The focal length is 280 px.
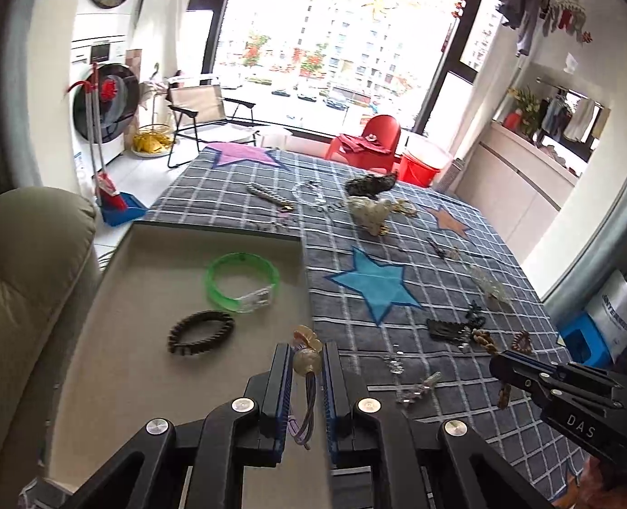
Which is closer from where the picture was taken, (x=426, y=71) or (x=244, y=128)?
(x=244, y=128)

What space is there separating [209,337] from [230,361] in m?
0.028

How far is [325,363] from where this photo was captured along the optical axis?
0.333 feet

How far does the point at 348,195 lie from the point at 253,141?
1.305 metres

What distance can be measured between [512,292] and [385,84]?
2.014 metres

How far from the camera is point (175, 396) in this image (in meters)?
0.185

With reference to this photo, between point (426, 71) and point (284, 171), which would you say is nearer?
point (284, 171)

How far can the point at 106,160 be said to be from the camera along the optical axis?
1378mm

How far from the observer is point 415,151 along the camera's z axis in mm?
1926

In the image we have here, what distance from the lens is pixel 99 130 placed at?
0.821m

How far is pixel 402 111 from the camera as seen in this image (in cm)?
201.1

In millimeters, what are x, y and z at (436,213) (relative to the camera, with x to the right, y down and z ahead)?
(282, -97, 596)

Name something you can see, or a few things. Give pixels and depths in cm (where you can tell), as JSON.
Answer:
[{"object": "beaded hair tie", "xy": [307, 360]}, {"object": "dark braided bracelet", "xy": [201, 332]}, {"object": "open tray", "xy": [132, 332], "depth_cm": 21.2}, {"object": "green translucent bangle", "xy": [242, 282]}]

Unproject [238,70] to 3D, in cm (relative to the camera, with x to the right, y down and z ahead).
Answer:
(-55.3, -141.6, 175.1)

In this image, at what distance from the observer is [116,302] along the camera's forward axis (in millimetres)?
229

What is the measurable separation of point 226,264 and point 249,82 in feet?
6.771

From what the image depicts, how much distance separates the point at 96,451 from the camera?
4.88 inches

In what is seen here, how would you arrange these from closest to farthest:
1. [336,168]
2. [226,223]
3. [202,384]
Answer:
[202,384], [226,223], [336,168]
